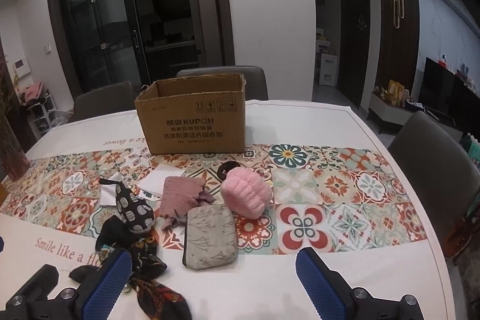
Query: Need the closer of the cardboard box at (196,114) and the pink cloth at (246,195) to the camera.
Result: pink cloth
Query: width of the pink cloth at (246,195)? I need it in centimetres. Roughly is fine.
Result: 8
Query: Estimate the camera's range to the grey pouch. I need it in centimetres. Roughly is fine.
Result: 30
